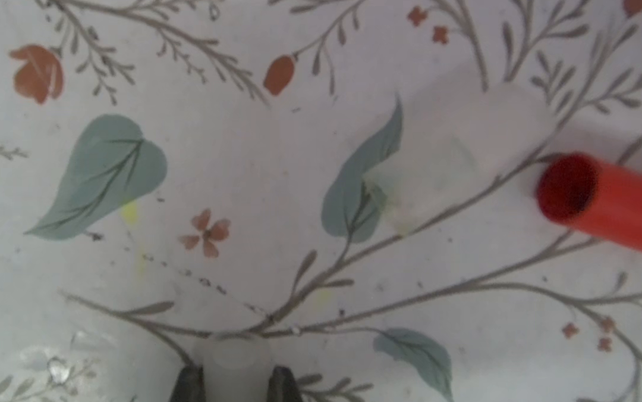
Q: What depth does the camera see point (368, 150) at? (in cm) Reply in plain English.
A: Depth: 9.6 centimeters.
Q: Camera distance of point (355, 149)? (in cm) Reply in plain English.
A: Depth: 9.5 centimeters.
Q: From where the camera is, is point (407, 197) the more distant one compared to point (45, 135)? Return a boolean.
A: true
